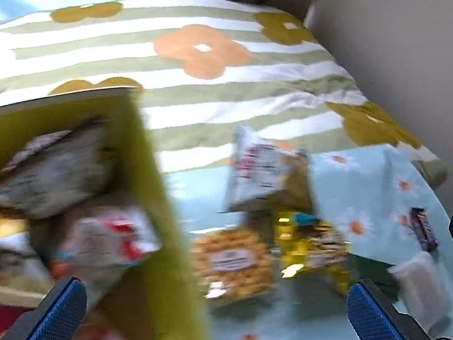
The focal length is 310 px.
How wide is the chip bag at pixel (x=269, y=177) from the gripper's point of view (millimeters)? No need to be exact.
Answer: Roughly 88 millimeters.
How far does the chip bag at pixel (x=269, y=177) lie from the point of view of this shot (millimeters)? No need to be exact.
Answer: Roughly 342 millimeters.
